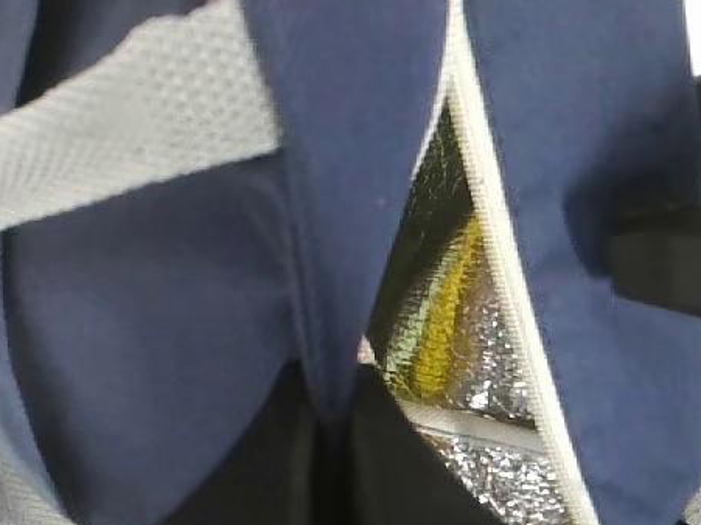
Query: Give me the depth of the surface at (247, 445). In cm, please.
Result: Its depth is about 9.3 centimetres.
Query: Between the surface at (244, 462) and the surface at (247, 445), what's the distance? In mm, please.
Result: Close to 5 millimetres.
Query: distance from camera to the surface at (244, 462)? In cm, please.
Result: I'd say 8.8 centimetres.
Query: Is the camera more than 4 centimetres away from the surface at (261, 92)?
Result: yes
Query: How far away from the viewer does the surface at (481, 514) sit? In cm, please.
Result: 7.9 centimetres, roughly.
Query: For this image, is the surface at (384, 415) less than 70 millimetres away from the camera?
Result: no
